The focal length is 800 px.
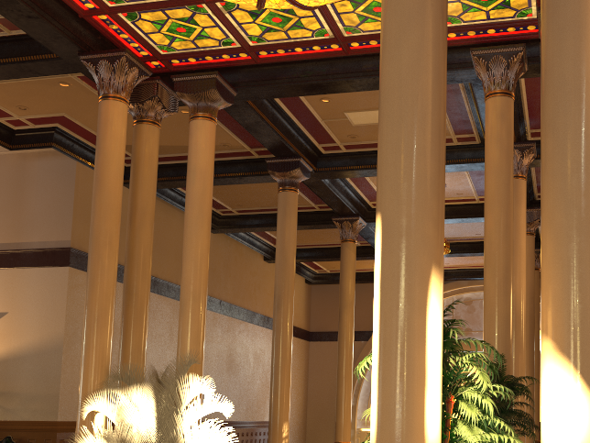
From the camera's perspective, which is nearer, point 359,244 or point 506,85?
point 506,85

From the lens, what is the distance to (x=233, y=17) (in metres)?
10.1

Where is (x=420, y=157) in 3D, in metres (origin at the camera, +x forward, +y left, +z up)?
(3.95, -0.61, 0.31)

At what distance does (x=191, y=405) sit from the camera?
9.81 m

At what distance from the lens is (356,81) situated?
35.9 ft

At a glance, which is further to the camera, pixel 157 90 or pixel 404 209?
pixel 157 90

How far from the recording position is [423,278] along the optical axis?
381 centimetres

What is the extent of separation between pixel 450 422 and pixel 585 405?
1083 mm

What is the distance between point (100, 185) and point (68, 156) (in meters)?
4.72

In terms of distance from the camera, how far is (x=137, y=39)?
10.7 metres

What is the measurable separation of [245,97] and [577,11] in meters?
8.14

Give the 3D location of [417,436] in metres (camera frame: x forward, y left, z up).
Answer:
(3.62, -0.59, -1.00)

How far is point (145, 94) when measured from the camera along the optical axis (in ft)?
36.8

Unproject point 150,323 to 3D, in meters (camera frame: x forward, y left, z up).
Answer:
(16.94, 2.95, -2.14)

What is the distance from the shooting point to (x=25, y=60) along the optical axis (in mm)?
11007

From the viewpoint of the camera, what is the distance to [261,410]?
73.7ft

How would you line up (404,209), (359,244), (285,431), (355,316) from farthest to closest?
(355,316) > (359,244) > (285,431) > (404,209)

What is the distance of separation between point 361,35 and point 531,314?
27.4 ft

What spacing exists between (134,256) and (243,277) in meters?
11.0

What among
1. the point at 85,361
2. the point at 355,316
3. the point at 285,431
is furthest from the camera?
the point at 355,316

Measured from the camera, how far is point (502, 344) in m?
8.98

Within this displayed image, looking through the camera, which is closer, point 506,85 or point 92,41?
point 506,85

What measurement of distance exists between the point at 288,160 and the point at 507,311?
6025 millimetres
